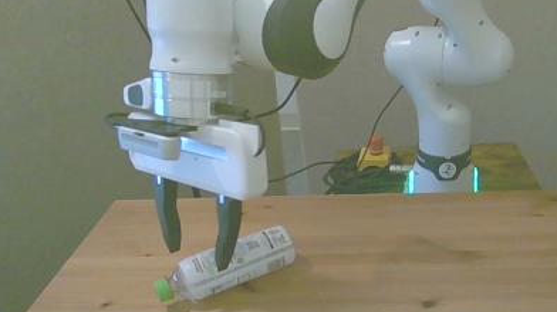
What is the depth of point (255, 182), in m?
0.60
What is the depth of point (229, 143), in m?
0.58
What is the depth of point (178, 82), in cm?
57.2
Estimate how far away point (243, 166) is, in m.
0.58
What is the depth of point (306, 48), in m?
0.57
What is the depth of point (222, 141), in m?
0.58
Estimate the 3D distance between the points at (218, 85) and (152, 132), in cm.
11.4
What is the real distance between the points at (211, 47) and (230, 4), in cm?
6.4
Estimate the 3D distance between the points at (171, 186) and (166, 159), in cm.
5.0
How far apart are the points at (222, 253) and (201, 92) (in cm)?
19.0
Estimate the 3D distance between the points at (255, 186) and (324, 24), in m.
0.18
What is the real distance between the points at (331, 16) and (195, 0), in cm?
13.7
